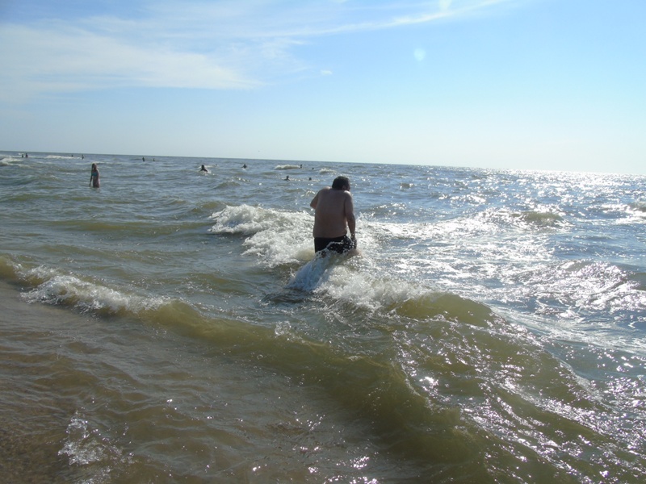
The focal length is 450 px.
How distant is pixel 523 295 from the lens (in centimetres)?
655

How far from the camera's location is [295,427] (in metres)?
3.13

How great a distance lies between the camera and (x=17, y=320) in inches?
189

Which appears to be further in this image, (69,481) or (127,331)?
(127,331)

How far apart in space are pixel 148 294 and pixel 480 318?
4.25m

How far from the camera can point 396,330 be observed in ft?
15.8

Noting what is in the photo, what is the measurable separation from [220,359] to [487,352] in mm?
2517

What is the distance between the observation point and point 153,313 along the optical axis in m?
5.12

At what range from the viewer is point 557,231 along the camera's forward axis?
12945mm

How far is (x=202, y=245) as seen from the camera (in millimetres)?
9945

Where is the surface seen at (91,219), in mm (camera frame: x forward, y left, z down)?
(12094, 6276, -602)

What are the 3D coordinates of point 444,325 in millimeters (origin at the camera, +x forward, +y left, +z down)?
(4852, -1323, 910)

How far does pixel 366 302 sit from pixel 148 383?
9.43 feet

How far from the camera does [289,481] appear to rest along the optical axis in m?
2.59

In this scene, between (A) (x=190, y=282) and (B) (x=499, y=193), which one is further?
(B) (x=499, y=193)

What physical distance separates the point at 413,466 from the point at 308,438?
0.71 metres

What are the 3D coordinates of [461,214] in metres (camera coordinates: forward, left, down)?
(16.33, -5.07, -0.99)

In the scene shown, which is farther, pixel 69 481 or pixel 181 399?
pixel 181 399

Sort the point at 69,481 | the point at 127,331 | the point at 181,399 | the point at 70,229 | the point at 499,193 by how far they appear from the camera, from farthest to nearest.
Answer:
the point at 499,193 > the point at 70,229 > the point at 127,331 > the point at 181,399 > the point at 69,481

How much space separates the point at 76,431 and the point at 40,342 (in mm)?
1737

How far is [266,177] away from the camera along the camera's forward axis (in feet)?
119

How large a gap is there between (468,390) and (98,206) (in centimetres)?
1463

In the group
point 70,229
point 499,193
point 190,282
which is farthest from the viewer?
point 499,193
